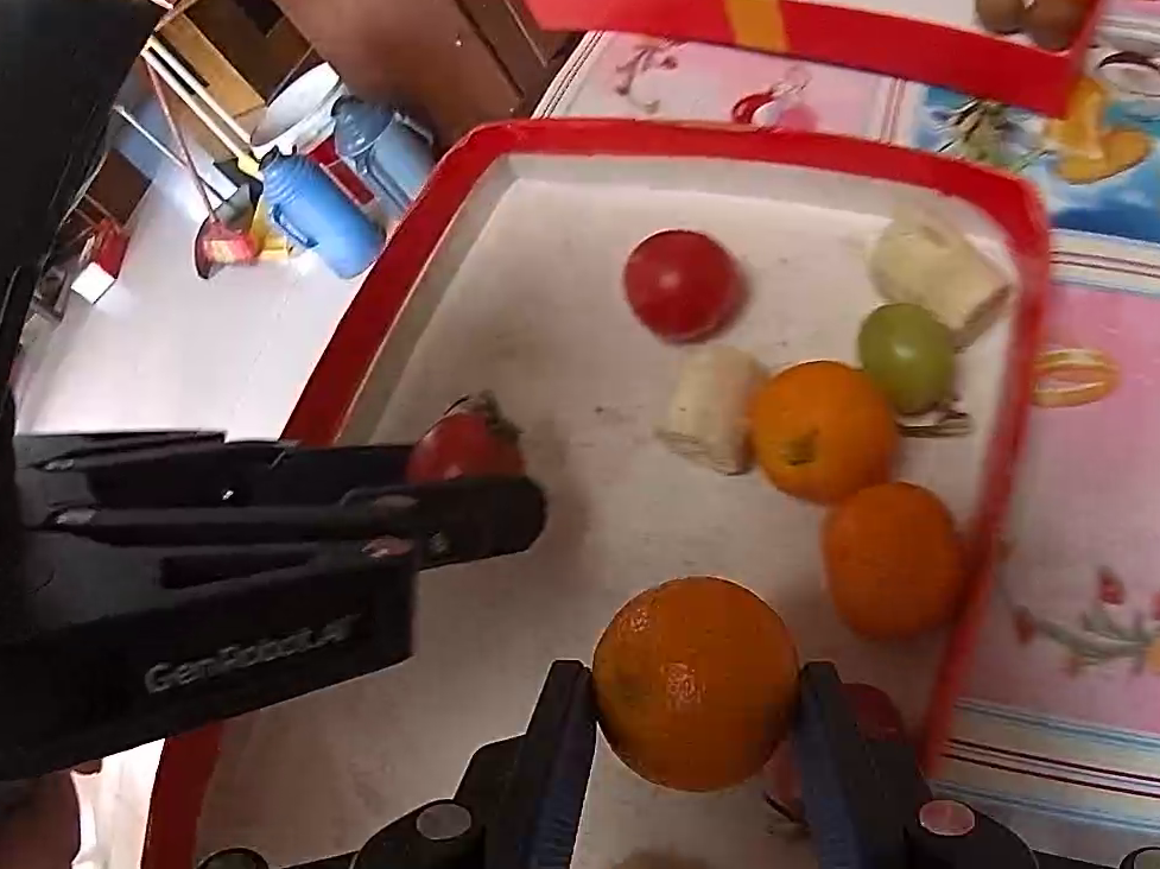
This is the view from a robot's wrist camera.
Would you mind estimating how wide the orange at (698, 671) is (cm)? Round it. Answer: Roughly 3 centimeters
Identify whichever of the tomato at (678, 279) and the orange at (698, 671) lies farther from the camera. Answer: The tomato
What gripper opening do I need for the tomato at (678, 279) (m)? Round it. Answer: Roughly 0.03 meters
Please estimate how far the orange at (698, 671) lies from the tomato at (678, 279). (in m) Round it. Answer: Roughly 0.12 meters
